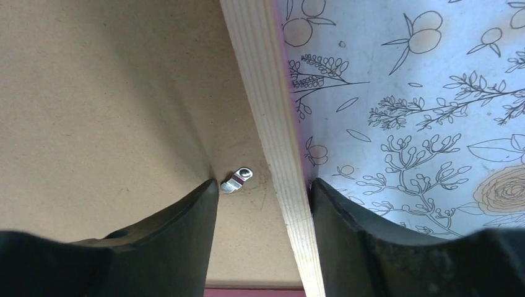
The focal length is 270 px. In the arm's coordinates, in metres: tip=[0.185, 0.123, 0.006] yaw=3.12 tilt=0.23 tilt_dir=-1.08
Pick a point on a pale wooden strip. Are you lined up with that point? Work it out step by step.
Pale wooden strip: at (248, 15)
Going straight down, the gripper lands at: (263, 184)
Error right in the image ≈ -0.003 m
Error up in the image ≈ 0.088 m
Image right, in the arm's axes = (cos(yaw), sin(yaw)) = (cos(3.12), sin(3.12)) = (-1.000, 0.022)
Image up, in the arm's axes = (-sin(yaw), cos(yaw)) = (-0.022, -1.000)
Move = error right · image right + error up · image up = -0.003 · (-1.000, 0.022) + 0.088 · (-0.022, -1.000) = (0.001, -0.088) m
Goal = tip + move = (0.185, 0.123) + (0.001, -0.088) = (0.186, 0.035) m
Distance to move = √(0.001² + (-0.088)²) = 0.088 m
Lined up (within 0.02 m)? 0.088 ≥ 0.02, so no
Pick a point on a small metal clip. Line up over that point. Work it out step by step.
Small metal clip: at (241, 176)
Going straight down, the gripper lands at: (263, 184)
Error right in the image ≈ -0.012 m
Error up in the image ≈ 0.008 m
Image right, in the arm's axes = (cos(yaw), sin(yaw)) = (cos(3.12), sin(3.12)) = (-1.000, 0.022)
Image up, in the arm's axes = (-sin(yaw), cos(yaw)) = (-0.022, -1.000)
Move = error right · image right + error up · image up = -0.012 · (-1.000, 0.022) + 0.008 · (-0.022, -1.000) = (0.012, -0.008) m
Goal = tip + move = (0.185, 0.123) + (0.012, -0.008) = (0.197, 0.115) m
Distance to move = √(0.012² + (-0.008)²) = 0.014 m
Lined up before the move (within 0.02 m)? 0.014 < 0.02, so yes
